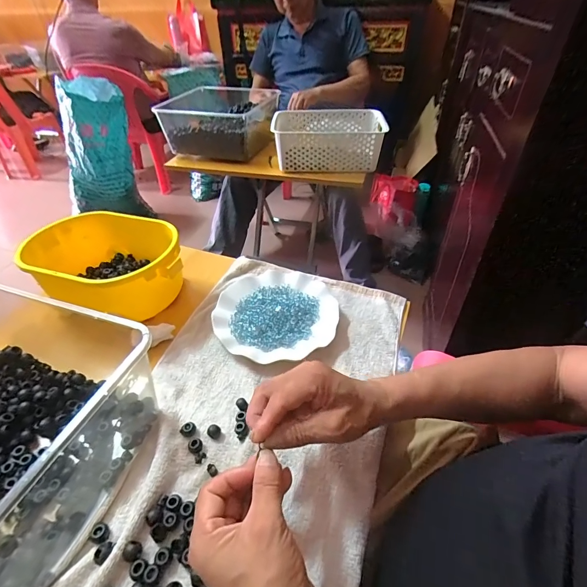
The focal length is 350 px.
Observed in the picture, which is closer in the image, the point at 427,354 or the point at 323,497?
the point at 323,497

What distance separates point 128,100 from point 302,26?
905 mm

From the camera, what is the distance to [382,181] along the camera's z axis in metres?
1.62

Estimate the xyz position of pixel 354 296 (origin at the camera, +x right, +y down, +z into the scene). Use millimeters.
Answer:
(103, 5, 578)

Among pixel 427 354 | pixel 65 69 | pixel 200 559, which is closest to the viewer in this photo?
pixel 200 559

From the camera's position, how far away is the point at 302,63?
1472mm

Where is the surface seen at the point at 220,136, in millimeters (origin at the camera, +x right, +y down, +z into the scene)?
(-209, -445, 981)

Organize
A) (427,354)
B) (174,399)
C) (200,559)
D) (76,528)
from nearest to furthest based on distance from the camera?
(200,559) < (76,528) < (174,399) < (427,354)

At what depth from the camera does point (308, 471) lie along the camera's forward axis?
369 mm

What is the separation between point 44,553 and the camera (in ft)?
1.02

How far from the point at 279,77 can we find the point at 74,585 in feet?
5.67

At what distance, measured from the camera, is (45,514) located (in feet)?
1.12

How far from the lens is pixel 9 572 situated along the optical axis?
291mm

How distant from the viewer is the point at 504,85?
60.1 centimetres

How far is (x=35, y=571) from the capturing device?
29.9cm

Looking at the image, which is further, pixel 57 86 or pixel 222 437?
pixel 57 86

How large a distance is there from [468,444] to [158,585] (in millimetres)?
358

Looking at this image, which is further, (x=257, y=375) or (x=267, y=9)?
(x=267, y=9)

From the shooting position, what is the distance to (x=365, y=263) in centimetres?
149.6

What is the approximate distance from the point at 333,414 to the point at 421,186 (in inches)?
57.38

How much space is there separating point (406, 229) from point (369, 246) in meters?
0.17

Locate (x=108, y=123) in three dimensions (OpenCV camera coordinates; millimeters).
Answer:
(-748, -687, 1399)

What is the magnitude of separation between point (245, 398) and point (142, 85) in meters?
1.79
